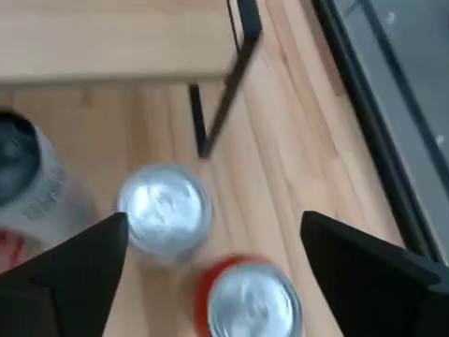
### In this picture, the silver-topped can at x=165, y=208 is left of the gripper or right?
Left

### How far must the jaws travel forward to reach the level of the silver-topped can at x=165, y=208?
2.6 inches

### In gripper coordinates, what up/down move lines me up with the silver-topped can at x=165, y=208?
Down: 1.2 inches

